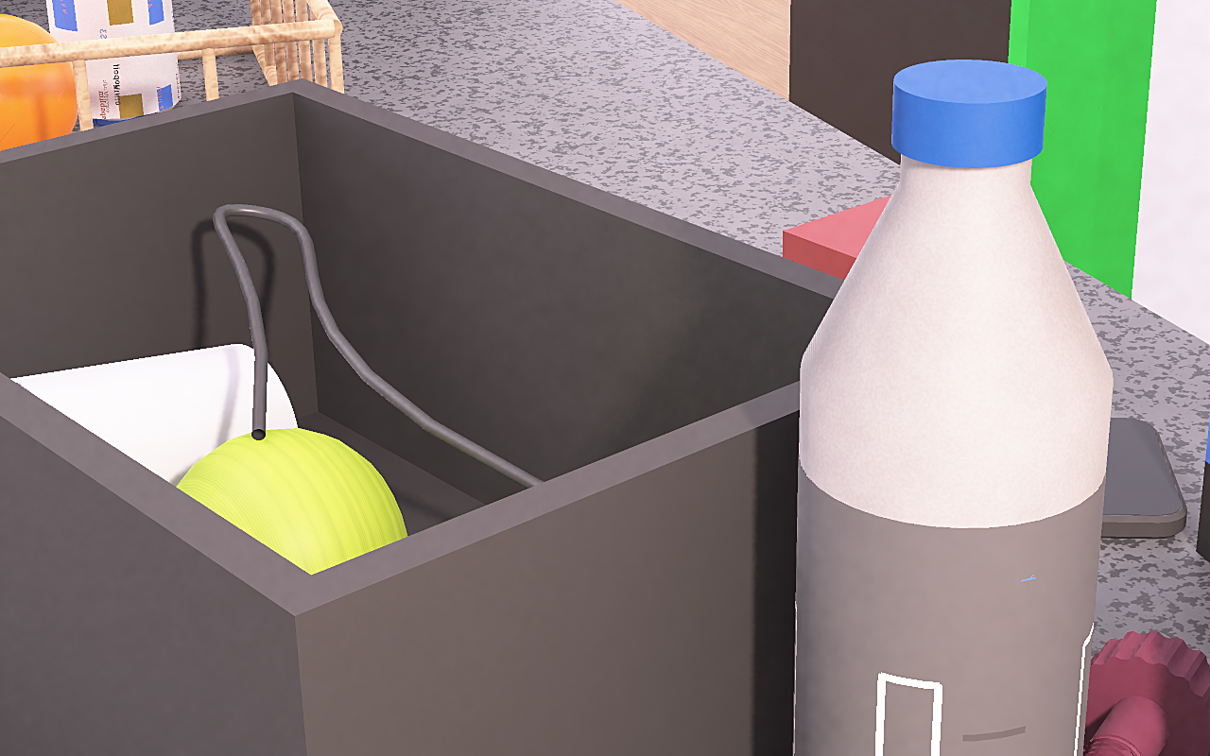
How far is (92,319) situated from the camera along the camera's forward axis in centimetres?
70.9

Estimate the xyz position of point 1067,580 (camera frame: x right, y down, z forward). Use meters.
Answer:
(0.095, 0.042, 0.456)

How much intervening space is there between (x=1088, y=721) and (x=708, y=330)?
0.14 meters

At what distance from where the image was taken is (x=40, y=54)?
0.87 m

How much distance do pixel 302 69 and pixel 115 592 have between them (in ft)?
1.82

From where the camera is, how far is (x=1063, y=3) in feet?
9.00

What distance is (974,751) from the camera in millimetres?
463

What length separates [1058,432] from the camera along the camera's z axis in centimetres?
43.8

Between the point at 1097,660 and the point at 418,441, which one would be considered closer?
the point at 1097,660

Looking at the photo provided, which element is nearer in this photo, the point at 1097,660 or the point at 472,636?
the point at 472,636

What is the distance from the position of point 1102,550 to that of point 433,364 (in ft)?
0.72

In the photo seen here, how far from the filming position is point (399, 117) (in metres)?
0.70

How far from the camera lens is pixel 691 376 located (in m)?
0.61

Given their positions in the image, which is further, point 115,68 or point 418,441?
point 115,68

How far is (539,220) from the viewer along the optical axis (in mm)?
647

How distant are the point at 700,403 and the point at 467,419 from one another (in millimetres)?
118

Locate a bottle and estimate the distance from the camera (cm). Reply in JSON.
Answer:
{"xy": [952, 452], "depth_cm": 43.5}

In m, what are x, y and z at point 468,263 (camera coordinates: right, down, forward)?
(-0.042, -0.035, 0.682)
